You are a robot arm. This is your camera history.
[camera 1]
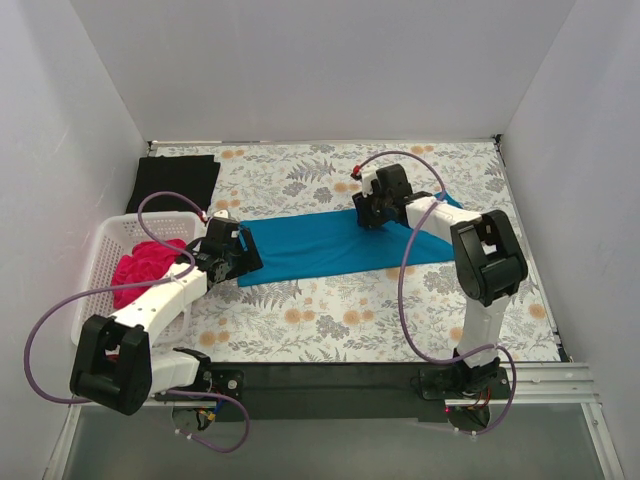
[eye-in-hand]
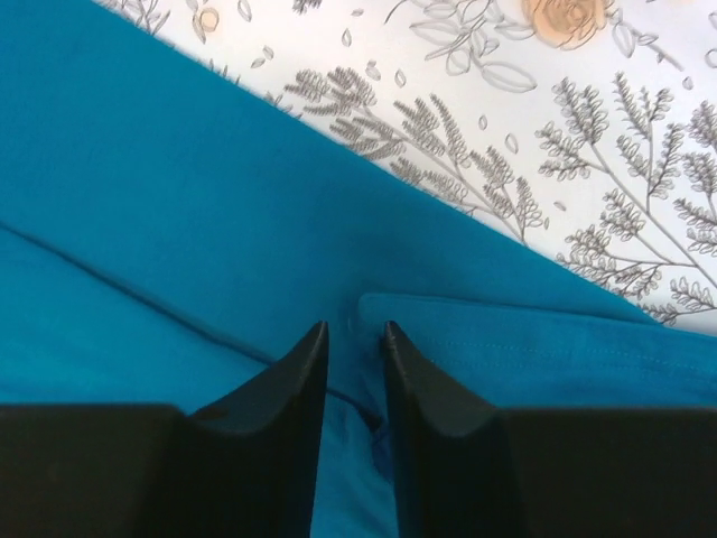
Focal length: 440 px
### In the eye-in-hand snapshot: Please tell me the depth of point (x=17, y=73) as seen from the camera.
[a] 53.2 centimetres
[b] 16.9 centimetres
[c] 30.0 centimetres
b

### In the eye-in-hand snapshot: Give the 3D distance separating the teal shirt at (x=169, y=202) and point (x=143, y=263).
2.7 centimetres.

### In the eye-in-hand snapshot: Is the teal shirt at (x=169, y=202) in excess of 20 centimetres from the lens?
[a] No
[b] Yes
a

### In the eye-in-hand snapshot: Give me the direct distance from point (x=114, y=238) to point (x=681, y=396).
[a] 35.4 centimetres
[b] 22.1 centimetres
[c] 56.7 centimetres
b

